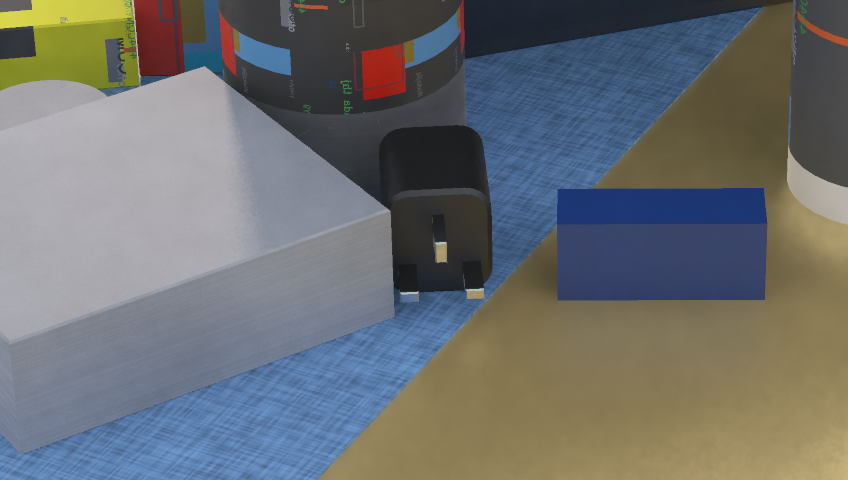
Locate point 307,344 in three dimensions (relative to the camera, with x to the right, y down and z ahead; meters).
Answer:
(-0.039, 0.035, 1.073)

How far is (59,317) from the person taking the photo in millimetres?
1015

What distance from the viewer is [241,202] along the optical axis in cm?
107.4

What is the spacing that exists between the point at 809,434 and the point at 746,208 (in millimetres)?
97

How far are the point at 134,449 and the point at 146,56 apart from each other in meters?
0.25

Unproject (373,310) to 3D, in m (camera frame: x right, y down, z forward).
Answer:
(-0.017, 0.024, 1.083)

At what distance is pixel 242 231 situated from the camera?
1058mm

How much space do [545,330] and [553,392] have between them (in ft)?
0.12

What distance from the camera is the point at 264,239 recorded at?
1.05m

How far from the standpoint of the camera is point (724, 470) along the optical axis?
3.318 ft

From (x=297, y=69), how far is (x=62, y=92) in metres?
0.10

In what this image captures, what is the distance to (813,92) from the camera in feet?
3.68

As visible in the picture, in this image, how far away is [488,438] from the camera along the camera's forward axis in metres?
1.03

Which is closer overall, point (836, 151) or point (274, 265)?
point (274, 265)

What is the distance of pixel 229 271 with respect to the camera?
104.1 centimetres

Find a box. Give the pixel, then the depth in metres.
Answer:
(170, 254), 1.046 metres

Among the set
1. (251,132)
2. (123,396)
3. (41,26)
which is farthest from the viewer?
(41,26)

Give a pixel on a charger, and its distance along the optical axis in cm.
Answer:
(437, 210), 108.5 cm

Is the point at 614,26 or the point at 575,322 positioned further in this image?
the point at 614,26
